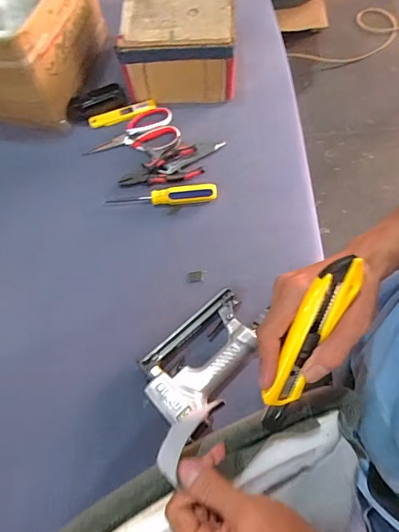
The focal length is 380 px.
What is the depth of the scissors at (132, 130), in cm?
74.3
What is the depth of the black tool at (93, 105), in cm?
76.9
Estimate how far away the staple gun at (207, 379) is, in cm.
54.2
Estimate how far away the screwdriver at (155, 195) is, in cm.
66.8
